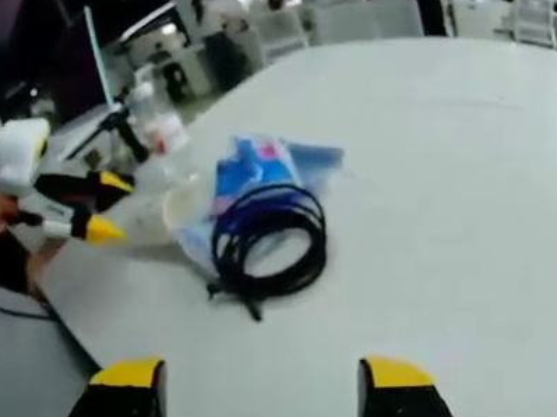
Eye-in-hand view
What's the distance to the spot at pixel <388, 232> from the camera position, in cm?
26.5 cm
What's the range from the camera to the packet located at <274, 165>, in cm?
37.0 cm
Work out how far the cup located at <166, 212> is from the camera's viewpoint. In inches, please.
12.3 in
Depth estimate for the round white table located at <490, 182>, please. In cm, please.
26.7 cm
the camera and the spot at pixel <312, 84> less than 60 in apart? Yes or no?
Yes
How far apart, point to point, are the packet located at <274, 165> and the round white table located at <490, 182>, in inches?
10.4 in
